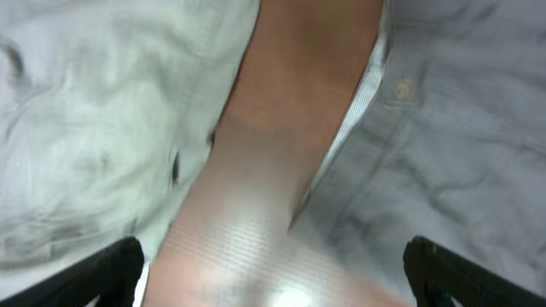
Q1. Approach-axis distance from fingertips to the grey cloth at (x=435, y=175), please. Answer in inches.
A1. 7.9

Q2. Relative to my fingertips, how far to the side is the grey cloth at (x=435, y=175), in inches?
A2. 7.2 to the right

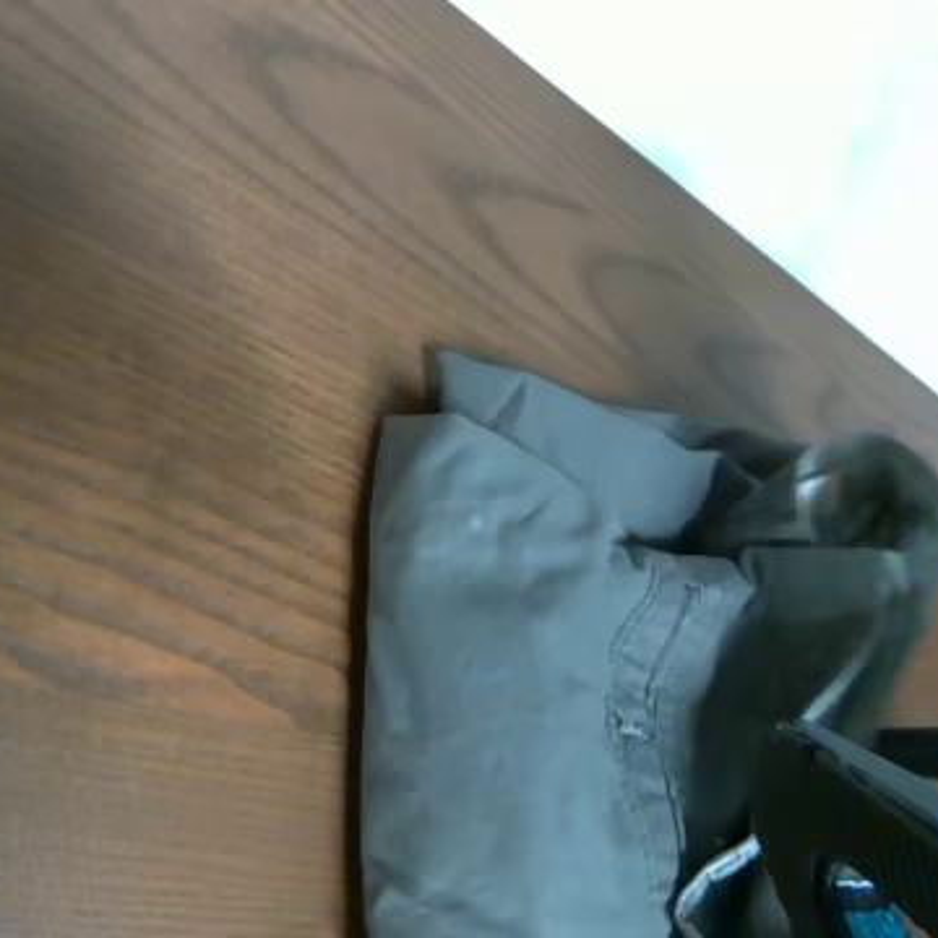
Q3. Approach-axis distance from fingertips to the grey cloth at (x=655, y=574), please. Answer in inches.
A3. 10.1

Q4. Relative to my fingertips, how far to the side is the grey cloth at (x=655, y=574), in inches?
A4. 5.4 to the right

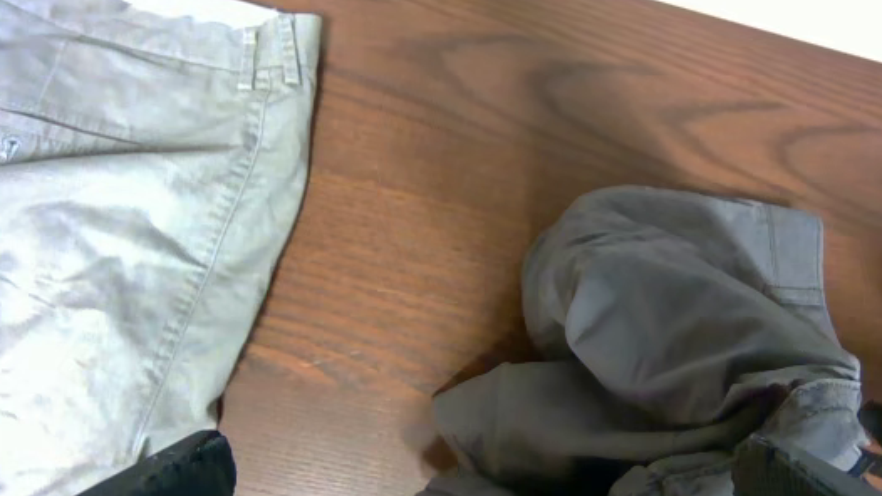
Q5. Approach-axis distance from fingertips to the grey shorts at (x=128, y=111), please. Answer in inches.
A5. 11.3

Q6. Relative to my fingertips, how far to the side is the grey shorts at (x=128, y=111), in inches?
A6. 9.2 to the left

